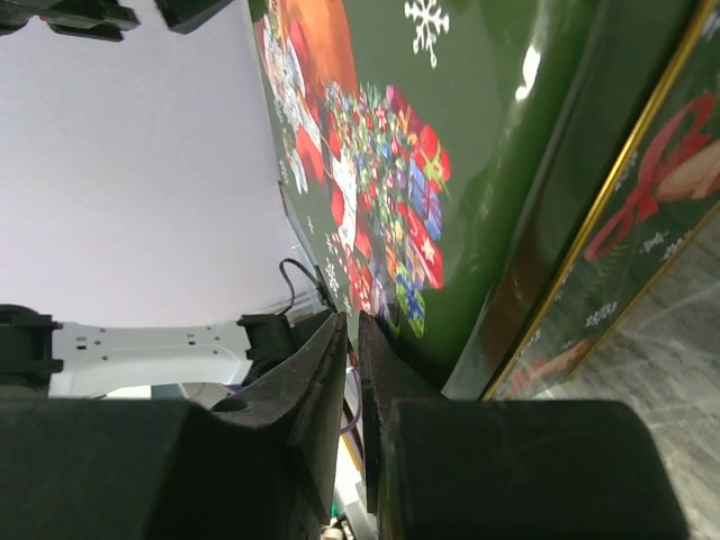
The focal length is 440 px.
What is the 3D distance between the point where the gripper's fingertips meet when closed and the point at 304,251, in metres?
0.613

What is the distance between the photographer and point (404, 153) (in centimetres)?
8.7

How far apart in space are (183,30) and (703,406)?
299 millimetres

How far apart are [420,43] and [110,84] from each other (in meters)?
0.618

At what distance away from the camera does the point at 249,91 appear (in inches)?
24.65

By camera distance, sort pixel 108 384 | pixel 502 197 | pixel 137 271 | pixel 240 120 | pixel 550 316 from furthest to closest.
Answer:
pixel 137 271
pixel 240 120
pixel 108 384
pixel 550 316
pixel 502 197

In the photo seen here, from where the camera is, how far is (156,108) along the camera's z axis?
0.590m

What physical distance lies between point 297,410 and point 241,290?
2.709 feet

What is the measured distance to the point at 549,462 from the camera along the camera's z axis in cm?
3.1

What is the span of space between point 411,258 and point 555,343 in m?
0.048

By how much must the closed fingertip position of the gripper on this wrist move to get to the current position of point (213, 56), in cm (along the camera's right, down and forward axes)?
(-19.9, -29.6, 42.9)

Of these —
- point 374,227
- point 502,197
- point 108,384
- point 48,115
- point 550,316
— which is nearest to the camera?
point 502,197

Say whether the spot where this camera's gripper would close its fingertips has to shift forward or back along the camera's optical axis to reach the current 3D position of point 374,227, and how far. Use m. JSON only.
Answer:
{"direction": "back", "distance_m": 0.031}

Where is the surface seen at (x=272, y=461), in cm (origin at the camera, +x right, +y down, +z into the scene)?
(-1.4, 2.9, 6.6)

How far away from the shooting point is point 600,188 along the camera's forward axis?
65 mm

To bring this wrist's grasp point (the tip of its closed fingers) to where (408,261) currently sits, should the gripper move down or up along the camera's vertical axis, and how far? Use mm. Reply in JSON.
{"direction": "up", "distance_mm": 20}

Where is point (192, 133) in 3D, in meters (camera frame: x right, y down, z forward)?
(-0.252, -0.193, 0.632)

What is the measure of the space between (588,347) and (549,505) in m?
0.127

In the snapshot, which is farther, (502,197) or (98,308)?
(98,308)

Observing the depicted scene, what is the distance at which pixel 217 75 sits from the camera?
0.595 meters

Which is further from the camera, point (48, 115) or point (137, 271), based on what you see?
point (137, 271)

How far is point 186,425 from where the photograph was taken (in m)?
0.041

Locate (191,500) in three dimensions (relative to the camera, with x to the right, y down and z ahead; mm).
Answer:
(-18, 24, 45)

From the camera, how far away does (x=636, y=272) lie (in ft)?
0.339

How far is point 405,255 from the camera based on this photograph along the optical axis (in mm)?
102

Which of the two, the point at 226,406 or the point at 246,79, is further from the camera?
the point at 246,79

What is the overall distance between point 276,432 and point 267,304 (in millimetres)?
885
